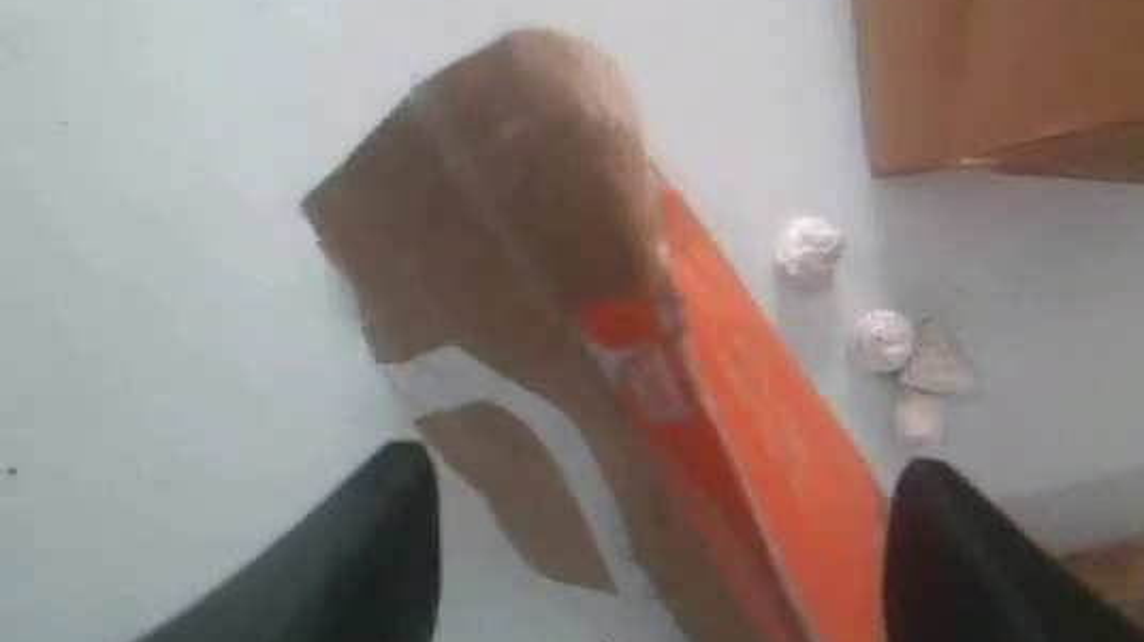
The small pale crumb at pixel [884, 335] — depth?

29.1 centimeters.

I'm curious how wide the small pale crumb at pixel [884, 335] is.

1.7 centimeters.

